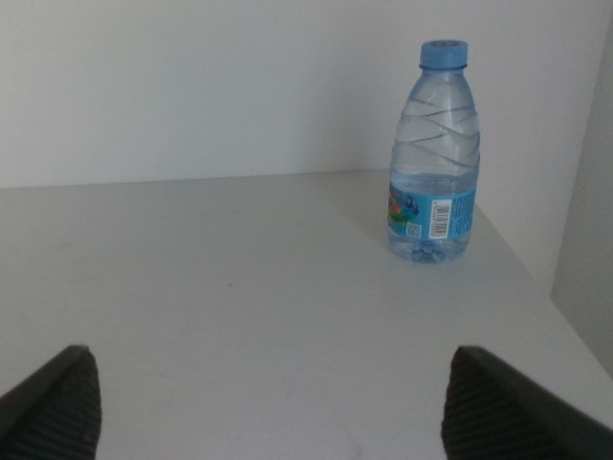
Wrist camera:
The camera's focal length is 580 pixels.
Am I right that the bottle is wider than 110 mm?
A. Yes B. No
B.

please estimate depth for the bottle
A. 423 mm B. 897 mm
A.

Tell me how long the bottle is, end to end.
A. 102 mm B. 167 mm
B.

